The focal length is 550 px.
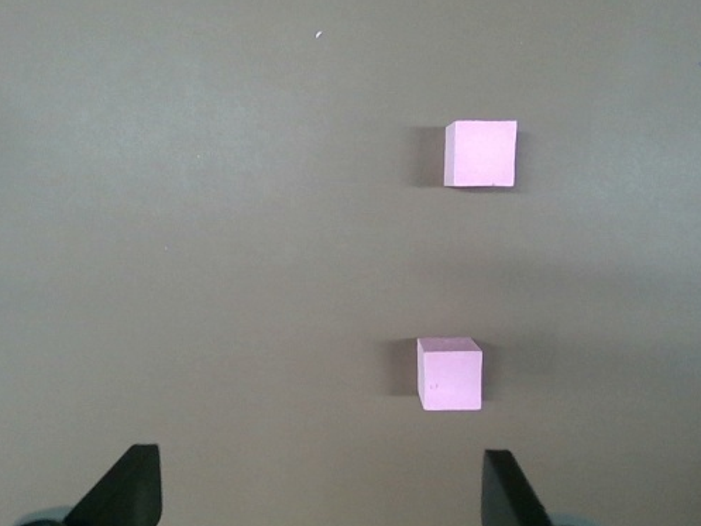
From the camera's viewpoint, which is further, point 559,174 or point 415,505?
point 415,505

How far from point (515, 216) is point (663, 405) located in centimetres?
28.4

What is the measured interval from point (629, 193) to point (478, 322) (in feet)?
0.709

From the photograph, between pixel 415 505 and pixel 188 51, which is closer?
pixel 188 51

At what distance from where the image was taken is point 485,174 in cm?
53.4

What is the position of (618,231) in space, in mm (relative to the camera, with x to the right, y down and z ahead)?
(296, -34, 598)

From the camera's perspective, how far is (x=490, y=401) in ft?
2.050

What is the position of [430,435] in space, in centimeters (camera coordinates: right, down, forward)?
(9.3, 20.0, 63.1)

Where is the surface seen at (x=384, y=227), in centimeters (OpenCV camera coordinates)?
(3.7, -3.8, 60.1)

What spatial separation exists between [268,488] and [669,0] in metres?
0.696

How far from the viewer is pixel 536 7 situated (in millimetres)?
570

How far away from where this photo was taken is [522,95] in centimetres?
58.1

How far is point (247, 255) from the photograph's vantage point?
1.990 feet

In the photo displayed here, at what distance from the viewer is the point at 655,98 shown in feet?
1.903

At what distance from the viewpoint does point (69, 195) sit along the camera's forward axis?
0.600 meters

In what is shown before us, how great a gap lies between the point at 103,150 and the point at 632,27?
22.76 inches

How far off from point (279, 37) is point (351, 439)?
1.483 feet

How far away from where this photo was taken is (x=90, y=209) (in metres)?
0.602

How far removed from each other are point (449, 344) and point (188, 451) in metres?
0.329

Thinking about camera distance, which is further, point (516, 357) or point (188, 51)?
point (516, 357)

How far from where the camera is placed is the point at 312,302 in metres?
0.612
